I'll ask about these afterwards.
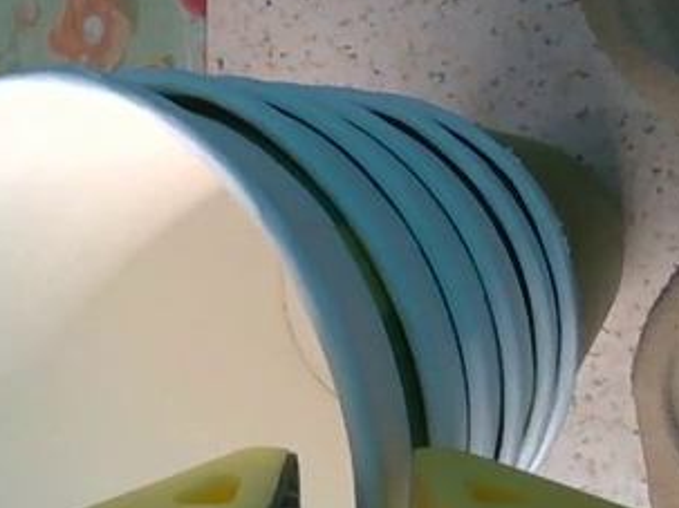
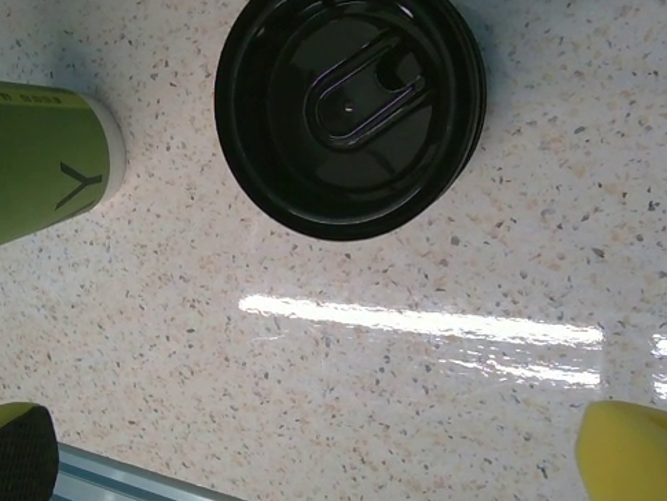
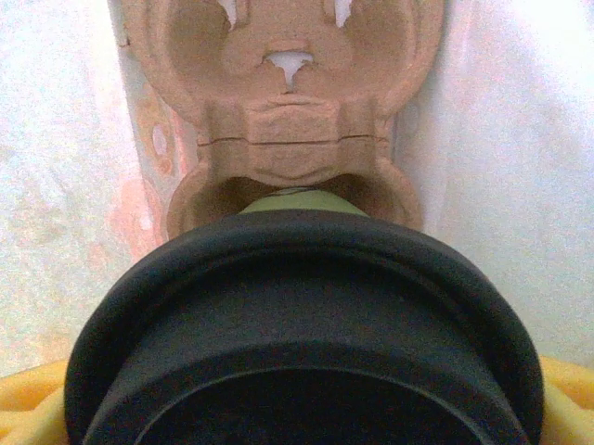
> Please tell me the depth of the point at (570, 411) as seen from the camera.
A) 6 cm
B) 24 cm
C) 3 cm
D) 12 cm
A
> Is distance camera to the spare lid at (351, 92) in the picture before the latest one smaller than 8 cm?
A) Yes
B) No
B
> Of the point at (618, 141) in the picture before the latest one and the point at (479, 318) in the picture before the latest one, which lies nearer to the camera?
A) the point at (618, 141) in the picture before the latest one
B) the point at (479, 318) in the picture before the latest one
A
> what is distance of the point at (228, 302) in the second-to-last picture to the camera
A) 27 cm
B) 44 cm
A
